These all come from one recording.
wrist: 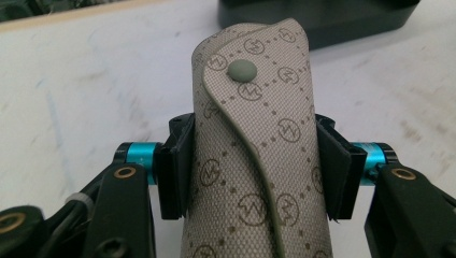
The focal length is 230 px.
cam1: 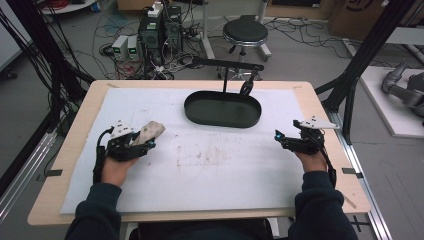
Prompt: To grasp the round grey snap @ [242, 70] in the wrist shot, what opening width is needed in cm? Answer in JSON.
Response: {"answer_cm": 1.2}

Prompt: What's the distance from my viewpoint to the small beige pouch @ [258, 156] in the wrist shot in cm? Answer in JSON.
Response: {"answer_cm": 7.9}

